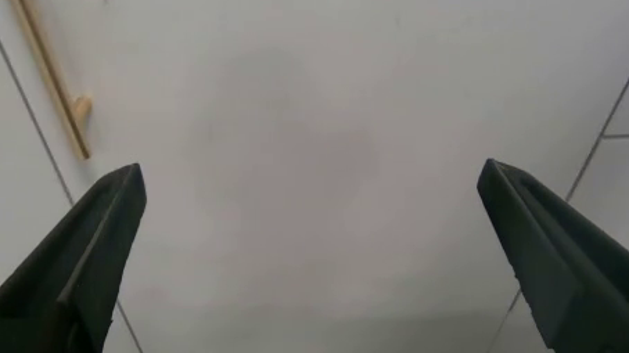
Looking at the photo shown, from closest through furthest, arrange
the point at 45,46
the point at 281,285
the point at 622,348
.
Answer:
the point at 622,348 → the point at 45,46 → the point at 281,285

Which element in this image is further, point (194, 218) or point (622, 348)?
point (194, 218)

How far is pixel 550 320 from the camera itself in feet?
0.319

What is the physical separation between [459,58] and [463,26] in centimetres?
2.0

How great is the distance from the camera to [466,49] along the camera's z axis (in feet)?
0.908

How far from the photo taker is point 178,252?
1.221 ft

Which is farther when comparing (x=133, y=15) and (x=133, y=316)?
(x=133, y=316)

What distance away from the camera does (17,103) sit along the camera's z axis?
0.883 feet

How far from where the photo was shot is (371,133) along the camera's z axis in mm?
310

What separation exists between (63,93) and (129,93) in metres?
0.038

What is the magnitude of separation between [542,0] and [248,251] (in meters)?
0.270

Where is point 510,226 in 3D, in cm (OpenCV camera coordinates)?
(4.8, 1.2, 11.3)

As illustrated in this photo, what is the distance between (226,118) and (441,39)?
0.455 feet

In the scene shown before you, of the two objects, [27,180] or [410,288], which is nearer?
[27,180]

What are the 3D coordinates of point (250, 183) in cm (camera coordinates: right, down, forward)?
(-4.8, 0.5, 32.9)

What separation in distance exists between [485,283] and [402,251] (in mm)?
104

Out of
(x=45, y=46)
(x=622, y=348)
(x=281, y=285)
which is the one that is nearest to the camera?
(x=622, y=348)

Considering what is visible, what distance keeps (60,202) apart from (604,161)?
1.347ft

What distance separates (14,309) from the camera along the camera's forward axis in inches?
2.94

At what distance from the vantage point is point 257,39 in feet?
0.848

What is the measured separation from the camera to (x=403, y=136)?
1.031 feet

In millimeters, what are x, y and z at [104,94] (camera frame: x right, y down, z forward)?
(-130, -51, 271)

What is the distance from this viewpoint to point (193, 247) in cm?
37.0
